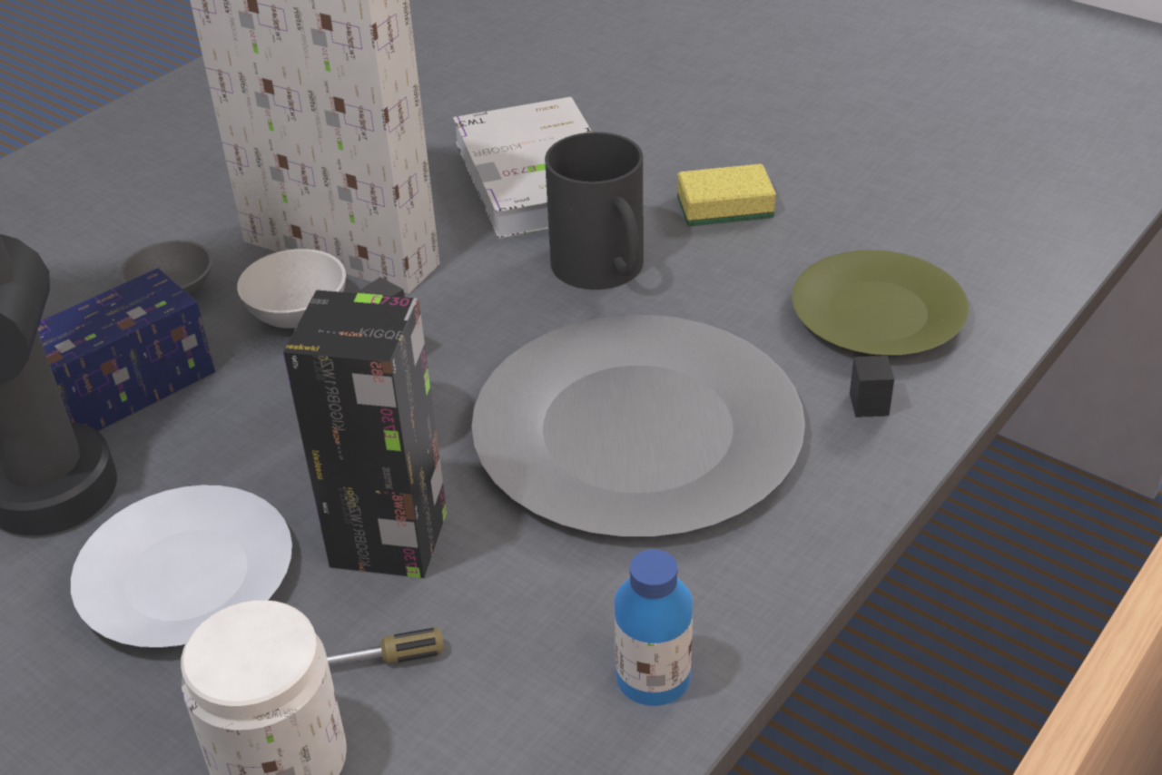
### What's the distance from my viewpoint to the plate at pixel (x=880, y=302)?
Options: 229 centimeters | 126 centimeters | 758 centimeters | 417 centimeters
126 centimeters

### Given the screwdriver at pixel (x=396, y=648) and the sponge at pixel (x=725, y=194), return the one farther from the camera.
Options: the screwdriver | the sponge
the sponge

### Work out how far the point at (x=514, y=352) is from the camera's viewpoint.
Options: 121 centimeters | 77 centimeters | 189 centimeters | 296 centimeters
121 centimeters

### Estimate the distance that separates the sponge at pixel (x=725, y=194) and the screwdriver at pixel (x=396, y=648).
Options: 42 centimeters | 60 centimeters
60 centimeters

